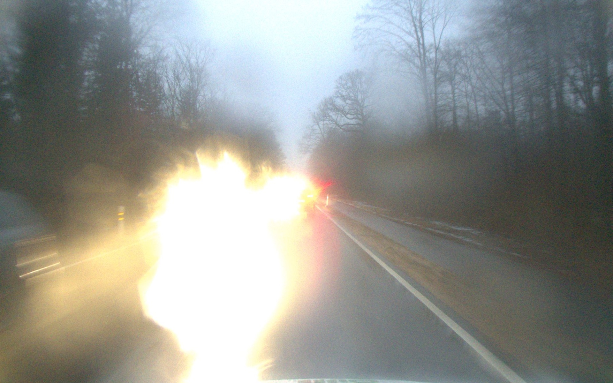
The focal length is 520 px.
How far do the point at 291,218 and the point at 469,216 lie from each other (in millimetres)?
9482

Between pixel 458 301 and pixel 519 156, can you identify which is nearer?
pixel 458 301

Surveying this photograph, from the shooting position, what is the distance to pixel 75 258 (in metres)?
6.15

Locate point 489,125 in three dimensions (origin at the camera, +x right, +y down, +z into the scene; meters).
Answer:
(8.42, -2.84, 24.43)

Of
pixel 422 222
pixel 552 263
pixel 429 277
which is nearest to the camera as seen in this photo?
pixel 429 277

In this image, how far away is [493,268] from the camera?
1077cm

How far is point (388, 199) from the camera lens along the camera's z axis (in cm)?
5155

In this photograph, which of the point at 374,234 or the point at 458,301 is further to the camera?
the point at 374,234

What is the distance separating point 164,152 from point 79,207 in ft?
65.9

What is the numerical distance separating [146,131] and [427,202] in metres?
20.9

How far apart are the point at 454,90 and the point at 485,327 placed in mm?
35200

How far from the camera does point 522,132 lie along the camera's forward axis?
21.3 metres

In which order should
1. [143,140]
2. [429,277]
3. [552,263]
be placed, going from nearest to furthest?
[429,277]
[552,263]
[143,140]

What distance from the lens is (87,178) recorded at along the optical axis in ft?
91.5

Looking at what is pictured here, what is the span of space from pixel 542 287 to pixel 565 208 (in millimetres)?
9865

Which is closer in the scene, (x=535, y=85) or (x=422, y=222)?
(x=535, y=85)

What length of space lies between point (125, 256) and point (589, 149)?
16.2 m

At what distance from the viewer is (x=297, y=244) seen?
28530 mm

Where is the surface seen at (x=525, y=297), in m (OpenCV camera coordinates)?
(3.29, 1.60, 7.92)

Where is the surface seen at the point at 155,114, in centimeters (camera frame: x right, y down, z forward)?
(-1140, -513, 3767)

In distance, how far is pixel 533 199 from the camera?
1992 cm

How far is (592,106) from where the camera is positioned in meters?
17.0

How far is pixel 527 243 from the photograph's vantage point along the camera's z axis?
55.3 ft
